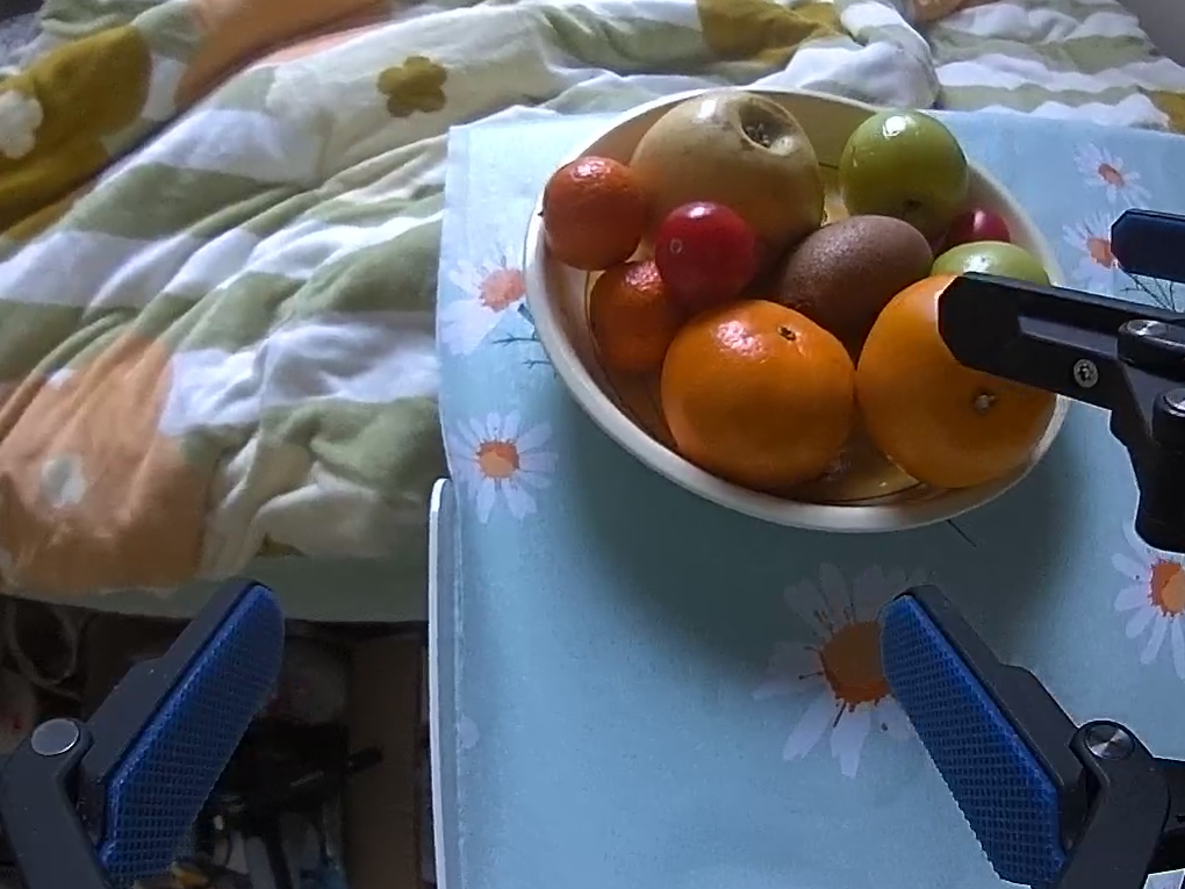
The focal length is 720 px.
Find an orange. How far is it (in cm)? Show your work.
Pixel: (754, 381)
Endpoints: (667, 354), (850, 433)
Apparent size = sqrt((850 - 667)^2 + (433 - 354)^2) = 199 px
True size: about 5.6 cm
Distance = focal length * true size / apparent size = 720 * 5.6 / 199 = 20.3 cm
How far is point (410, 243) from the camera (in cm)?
48.0
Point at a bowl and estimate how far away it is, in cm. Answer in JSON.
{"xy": [561, 318], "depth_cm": 22.6}
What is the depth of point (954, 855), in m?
0.154
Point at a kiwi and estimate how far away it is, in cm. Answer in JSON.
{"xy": [852, 266], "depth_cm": 21.0}
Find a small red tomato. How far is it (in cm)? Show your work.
Pixel: (703, 245)
Endpoints: (688, 204), (725, 302)
Apparent size = sqrt((725 - 688)^2 + (302 - 204)^2) = 105 px
True size: about 3.1 cm
Distance = focal length * true size / apparent size = 720 * 3.1 / 105 = 21.3 cm
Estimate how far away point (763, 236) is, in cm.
22.5
